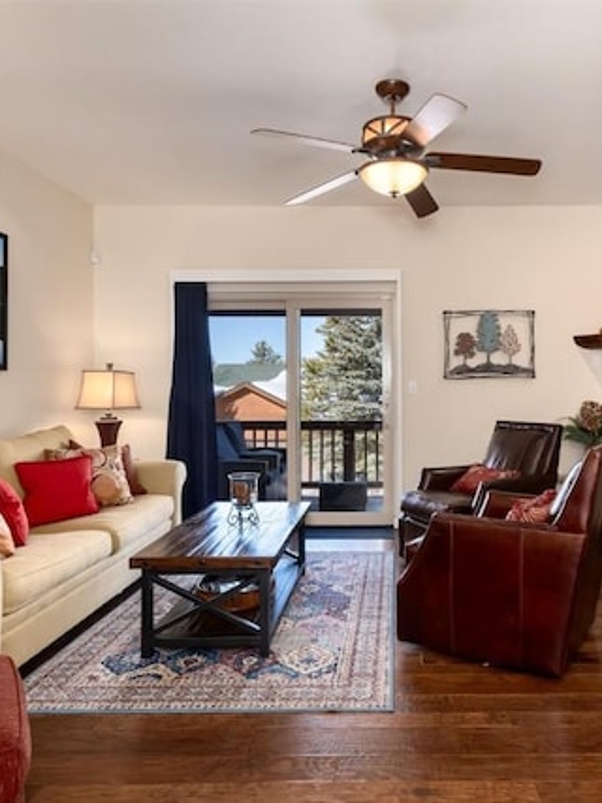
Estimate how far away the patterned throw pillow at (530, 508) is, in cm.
254.5
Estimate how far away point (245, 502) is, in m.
3.23
